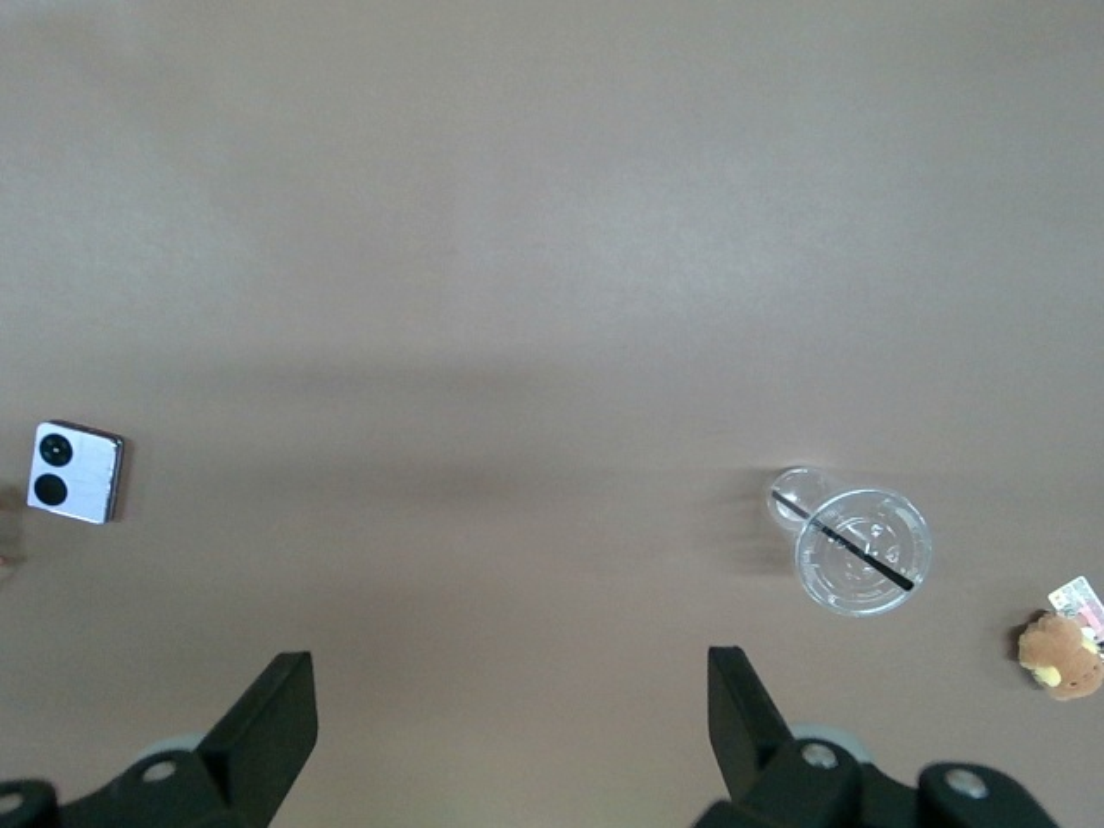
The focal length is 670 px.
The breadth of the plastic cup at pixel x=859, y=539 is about 4 in.
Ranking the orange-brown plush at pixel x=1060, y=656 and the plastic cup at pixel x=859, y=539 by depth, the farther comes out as the orange-brown plush.
